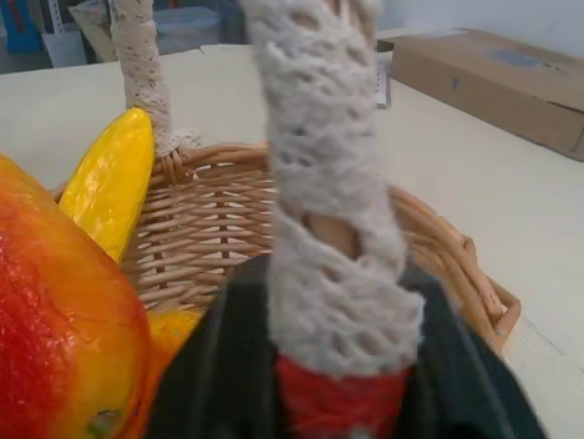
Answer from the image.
Depth reading at pixel (57, 344)? No need to be exact. Reply in plain English.
=> The camera is 12 cm from pixel (57, 344).
Determine whether pixel (548, 359) is positioned farther from the camera than pixel (504, 77). True or false?
=> False
So how far away from us is pixel (536, 80) in this picture? No need to be exact. Reply in plain English.
=> I'd say 53 cm.
Find the real distance, not the image one, between pixel (57, 344) and pixel (123, 227). No need to be exact. Reply in plain English.
=> Somewhere around 9 cm.
For my depth test, please say which of pixel (123, 227) and pixel (318, 402) is the farther object. Reply in plain English.
=> It's pixel (123, 227).
What's the depth to pixel (30, 341)? No need to be exact. Reply in plain English.
=> 12 cm.
Pixel (318, 402) to pixel (536, 80), how far? No need to be exact. Reply in plain English.
=> Looks like 56 cm.
